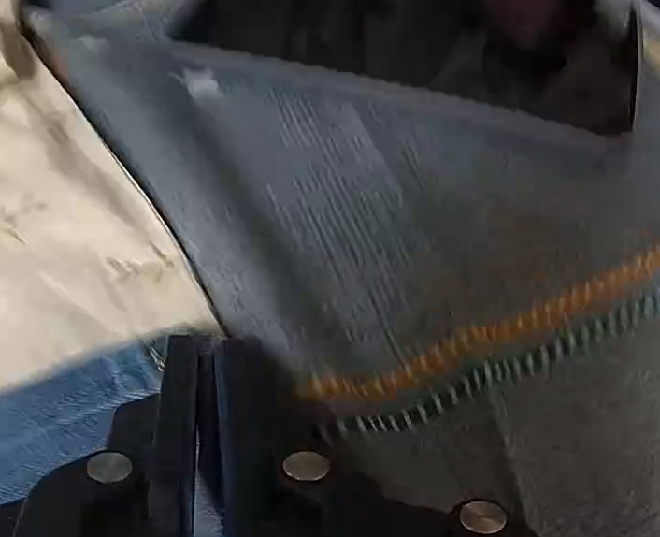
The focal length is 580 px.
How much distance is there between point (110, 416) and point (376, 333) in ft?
0.20

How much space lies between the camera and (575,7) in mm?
179

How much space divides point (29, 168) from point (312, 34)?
4.12 inches

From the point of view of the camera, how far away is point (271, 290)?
0.443 ft

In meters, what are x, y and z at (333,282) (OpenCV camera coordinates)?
(0.001, 0.003, 0.136)

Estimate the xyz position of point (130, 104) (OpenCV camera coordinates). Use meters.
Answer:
(-0.064, -0.053, 0.173)

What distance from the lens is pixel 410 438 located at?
4.61 inches

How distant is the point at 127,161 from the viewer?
16.0 centimetres

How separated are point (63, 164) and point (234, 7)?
90 millimetres

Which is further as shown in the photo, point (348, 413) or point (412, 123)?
point (412, 123)

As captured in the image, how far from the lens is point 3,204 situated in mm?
156

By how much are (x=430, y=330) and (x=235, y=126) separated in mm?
83

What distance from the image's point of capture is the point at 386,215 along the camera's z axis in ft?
0.47

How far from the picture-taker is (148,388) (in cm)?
12.3

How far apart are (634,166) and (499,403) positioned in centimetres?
7.9

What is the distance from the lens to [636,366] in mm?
121

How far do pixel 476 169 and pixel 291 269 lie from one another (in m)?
0.06

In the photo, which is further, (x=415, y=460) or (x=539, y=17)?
(x=539, y=17)

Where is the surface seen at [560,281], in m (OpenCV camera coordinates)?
(0.056, 0.004, 0.132)

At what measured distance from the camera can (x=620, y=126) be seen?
0.15 m

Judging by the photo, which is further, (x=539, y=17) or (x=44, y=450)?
(x=539, y=17)
